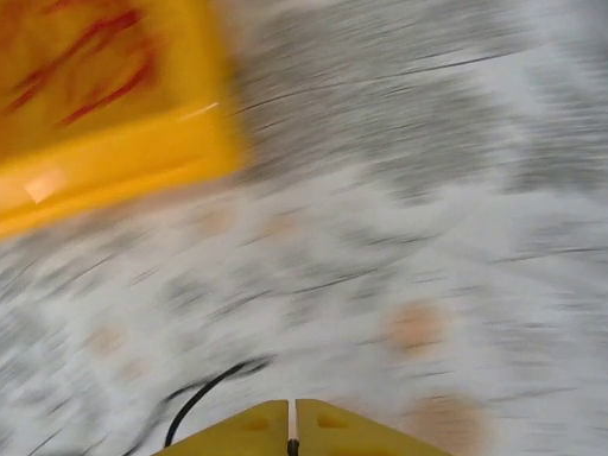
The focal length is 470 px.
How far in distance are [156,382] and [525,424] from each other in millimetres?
143

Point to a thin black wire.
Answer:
(200, 387)

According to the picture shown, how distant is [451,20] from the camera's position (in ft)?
0.653

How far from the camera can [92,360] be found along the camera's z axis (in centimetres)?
19.4

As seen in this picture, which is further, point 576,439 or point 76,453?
point 76,453

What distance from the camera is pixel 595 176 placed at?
0.179 meters

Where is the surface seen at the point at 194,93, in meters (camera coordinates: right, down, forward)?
(-0.036, -0.044, 0.152)

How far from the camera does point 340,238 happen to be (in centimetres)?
18.9

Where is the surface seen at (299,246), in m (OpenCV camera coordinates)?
(-0.002, 0.008, 0.190)

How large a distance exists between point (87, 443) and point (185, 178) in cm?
12.0

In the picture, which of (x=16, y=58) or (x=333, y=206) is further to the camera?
(x=16, y=58)

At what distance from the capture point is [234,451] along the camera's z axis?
0.228ft

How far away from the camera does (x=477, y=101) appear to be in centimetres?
19.1

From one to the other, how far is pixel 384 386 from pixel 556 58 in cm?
14.6

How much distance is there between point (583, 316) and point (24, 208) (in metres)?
0.213

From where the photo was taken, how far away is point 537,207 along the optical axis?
18.0 centimetres

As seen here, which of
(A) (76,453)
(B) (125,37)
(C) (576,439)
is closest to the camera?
(C) (576,439)

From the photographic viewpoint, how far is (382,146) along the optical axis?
193 millimetres
